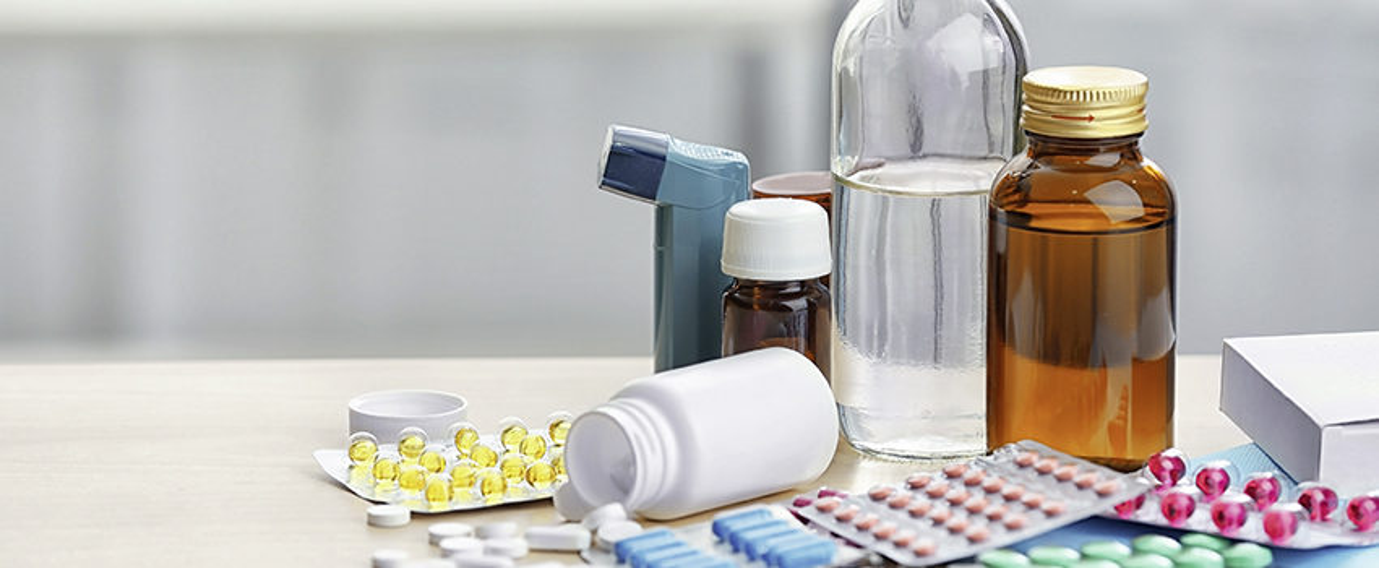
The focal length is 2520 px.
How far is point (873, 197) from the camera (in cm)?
84.7
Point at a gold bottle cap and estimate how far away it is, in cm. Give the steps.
Pixel: (1084, 101)
Endpoints: (1026, 103), (1142, 101)
Span in the image = sqrt((1142 - 1026)**2 + (103 - 101)**2) = 116 px
True span ~ 3.6 cm
Distance = focal length * true span / span in the image = 2520 * 3.6 / 116 = 78.2 cm
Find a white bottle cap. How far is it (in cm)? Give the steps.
Pixel: (776, 240)
Endpoints: (724, 240), (828, 240)
Span in the image = 828 - 724 = 104 px
True span ~ 3.4 cm
Distance = focal length * true span / span in the image = 2520 * 3.4 / 104 = 82.4 cm
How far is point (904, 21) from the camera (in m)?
0.848
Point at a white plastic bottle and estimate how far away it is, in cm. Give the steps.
Pixel: (704, 435)
Endpoints: (568, 468), (834, 406)
Span in the image = sqrt((834 - 568)**2 + (468 - 406)**2) = 273 px
True span ~ 8.5 cm
Distance = focal length * true span / span in the image = 2520 * 8.5 / 273 = 78.5 cm
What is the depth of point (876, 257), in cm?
85.0
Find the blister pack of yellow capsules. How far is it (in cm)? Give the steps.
Pixel: (455, 464)
Endpoints: (322, 468), (562, 458)
Span in the image = sqrt((562 - 322)**2 + (468 - 458)**2) = 240 px
True span ~ 7.8 cm
Distance = focal length * true span / span in the image = 2520 * 7.8 / 240 = 81.9 cm
